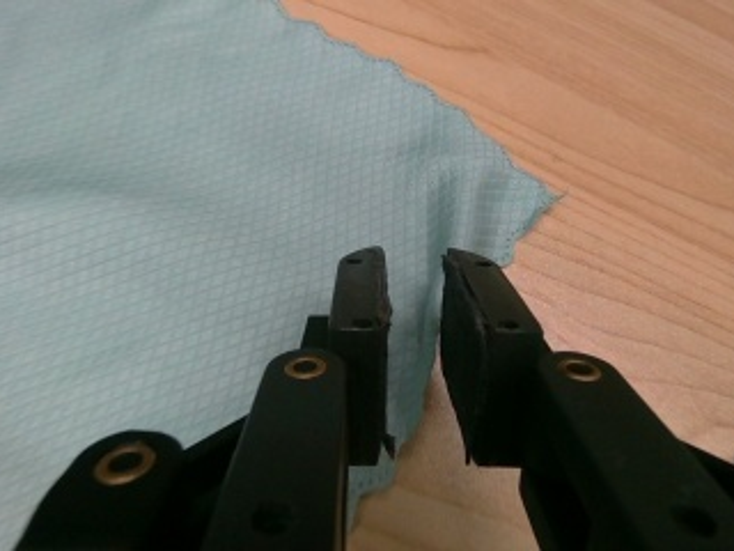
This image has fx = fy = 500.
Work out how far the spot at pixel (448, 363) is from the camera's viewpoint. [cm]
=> 9.1 centimeters.
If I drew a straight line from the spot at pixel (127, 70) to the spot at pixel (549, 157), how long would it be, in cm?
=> 12.5 centimeters.
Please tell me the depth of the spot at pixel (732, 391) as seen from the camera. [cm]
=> 12.3 centimeters.
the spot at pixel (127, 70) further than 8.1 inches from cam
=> No.
